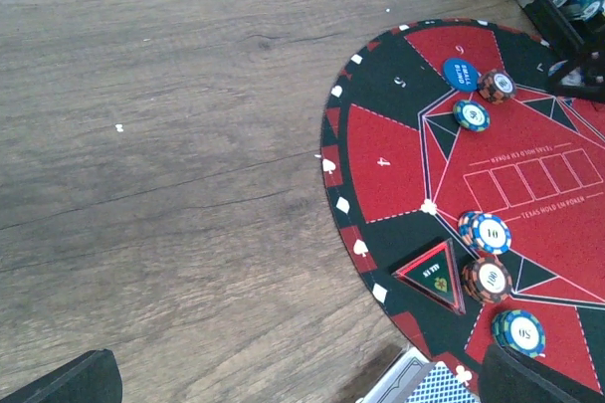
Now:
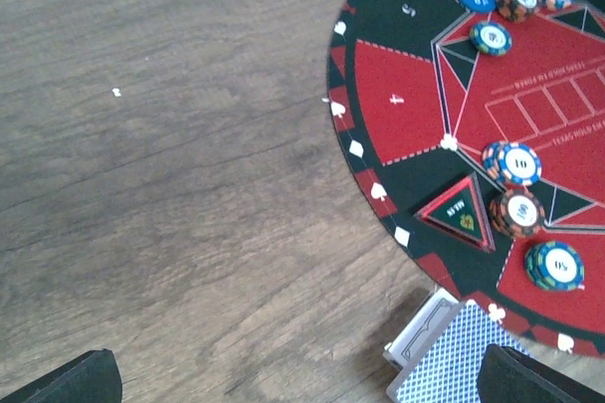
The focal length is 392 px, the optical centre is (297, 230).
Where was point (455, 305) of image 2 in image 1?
[425, 365]
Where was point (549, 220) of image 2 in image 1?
[516, 288]
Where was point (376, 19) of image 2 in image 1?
[370, 86]
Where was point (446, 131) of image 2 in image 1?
[427, 196]
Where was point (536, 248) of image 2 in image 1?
[503, 314]
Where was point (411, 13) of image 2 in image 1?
[402, 85]
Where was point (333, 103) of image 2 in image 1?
[325, 160]
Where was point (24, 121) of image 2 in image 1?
[24, 146]
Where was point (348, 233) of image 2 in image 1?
[329, 285]
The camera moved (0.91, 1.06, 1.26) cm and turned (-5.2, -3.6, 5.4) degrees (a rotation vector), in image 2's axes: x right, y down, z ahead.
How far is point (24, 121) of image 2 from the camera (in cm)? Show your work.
Same point in image 1: (24, 146)
Lens distortion: small
Corrected for the turn = (24, 146) rotated by (5.2, 3.6, -5.4) degrees = (46, 137)
Disparity in x = 46 - 24 = 22 px
Pixels from centre = 46 - 297 = -251 px
Depth = (focal length · move right - pixels from centre · move ahead) / disparity = (392 · 0.91 - (-251) · 1.26) / 22 = (356.72 - (-316.26)) / 22 = 672.98 / 22 = 30.6 cm
